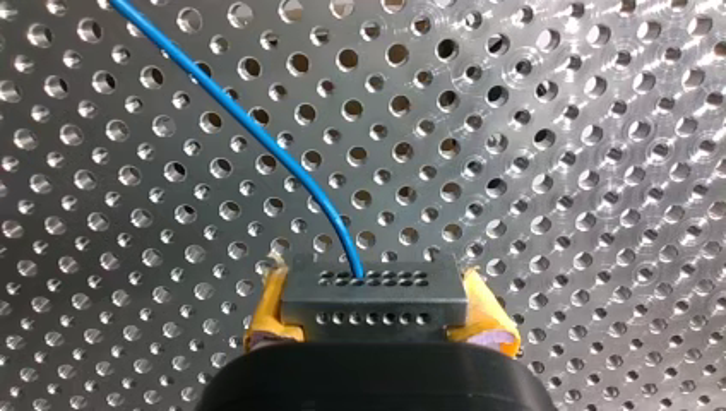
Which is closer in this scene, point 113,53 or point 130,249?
point 113,53

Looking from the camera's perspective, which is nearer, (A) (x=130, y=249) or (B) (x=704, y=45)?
(B) (x=704, y=45)

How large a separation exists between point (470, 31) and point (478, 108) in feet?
0.101

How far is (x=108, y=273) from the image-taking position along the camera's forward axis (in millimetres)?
243

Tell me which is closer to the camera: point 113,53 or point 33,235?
point 113,53

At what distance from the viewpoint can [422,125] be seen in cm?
22.1

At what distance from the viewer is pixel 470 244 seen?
0.239m

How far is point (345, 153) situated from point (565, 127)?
9.4 cm

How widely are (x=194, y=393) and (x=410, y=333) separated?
0.651 ft

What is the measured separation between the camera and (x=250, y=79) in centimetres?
21.1

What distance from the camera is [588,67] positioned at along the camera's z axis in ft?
0.688

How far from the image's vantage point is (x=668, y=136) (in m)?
0.220

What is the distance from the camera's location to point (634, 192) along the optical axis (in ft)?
0.755

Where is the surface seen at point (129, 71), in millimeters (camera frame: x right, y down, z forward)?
(-95, -60, 208)

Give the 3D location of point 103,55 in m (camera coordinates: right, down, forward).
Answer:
(-0.104, -0.065, 0.206)

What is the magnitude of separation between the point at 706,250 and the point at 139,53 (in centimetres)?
26.5

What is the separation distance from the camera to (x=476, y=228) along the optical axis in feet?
0.774
